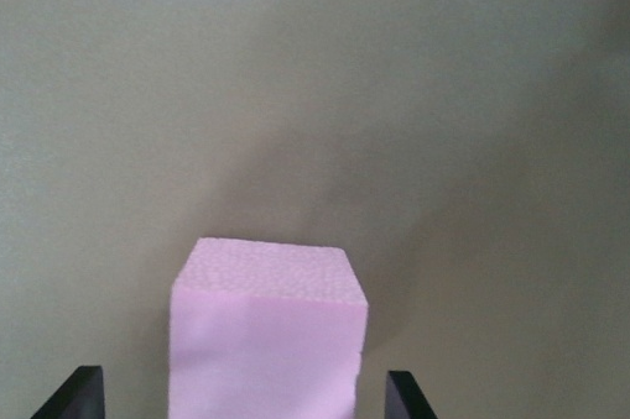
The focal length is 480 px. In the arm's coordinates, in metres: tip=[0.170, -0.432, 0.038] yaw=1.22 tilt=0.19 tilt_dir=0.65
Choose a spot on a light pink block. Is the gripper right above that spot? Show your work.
Light pink block: pixel (265, 357)
Where the gripper would land: (244, 394)
Offset right in the picture ~ 0.005 m
Offset up in the picture ~ 0.021 m
Picture right, in the arm's axes = (cos(yaw), sin(yaw)) = (cos(1.22), sin(1.22)) = (0.344, 0.939)
Picture up, in the arm's axes = (-sin(yaw), cos(yaw)) = (-0.939, 0.344)
Move = offset right * picture right + offset up * picture up = 0.005 * (0.344, 0.939) + 0.021 * (-0.939, 0.344) = (-0.018, 0.012) m
New position = tip + move = (0.170, -0.432) + (-0.018, 0.012) = (0.152, -0.420) m
Length of the move = sqrt((-0.018)**2 + 0.012**2) = 0.022 m
Lined up (within 0.02 m)? 0.022 >= 0.02, so no
